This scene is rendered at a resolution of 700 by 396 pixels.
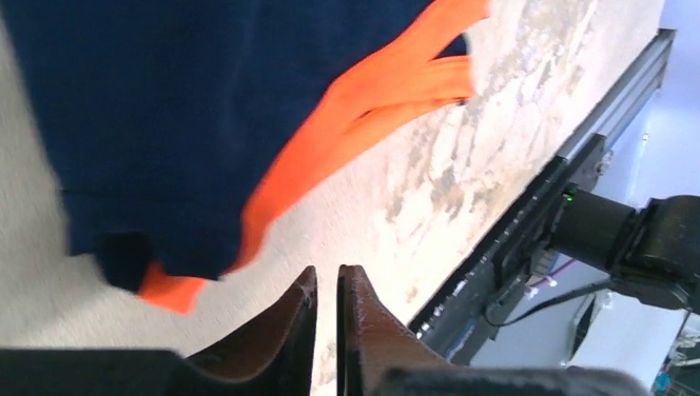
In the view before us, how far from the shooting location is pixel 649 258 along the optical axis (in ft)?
1.12

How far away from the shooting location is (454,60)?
0.20 m

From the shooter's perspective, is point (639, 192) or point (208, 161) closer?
point (208, 161)

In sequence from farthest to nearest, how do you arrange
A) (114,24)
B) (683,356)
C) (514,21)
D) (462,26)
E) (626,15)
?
(683,356)
(626,15)
(514,21)
(462,26)
(114,24)

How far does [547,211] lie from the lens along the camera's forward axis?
0.40 metres

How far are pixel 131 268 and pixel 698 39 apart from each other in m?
0.64

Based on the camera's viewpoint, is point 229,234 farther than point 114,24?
Yes

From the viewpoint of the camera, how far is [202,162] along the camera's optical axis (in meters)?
0.14

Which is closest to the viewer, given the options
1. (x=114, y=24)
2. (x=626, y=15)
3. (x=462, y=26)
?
(x=114, y=24)

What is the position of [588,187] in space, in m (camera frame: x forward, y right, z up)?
(0.478, 0.257, 0.011)

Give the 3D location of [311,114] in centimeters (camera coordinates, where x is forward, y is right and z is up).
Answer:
(16.4, -1.4, 3.0)

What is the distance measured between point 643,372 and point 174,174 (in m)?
3.08

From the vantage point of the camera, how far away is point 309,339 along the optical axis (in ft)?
0.38

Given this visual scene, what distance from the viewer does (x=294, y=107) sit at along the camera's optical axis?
6.26 inches

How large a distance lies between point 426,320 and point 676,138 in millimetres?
498

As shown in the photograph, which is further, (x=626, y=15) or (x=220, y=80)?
(x=626, y=15)

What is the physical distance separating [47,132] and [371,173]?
0.447ft

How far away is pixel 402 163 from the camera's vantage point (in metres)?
0.23

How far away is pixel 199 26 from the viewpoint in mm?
123

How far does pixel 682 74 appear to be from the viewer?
0.55 m

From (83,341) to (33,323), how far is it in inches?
0.69

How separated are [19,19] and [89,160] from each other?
0.04 m

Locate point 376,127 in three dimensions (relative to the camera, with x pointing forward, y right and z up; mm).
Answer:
(198, 12, 31)
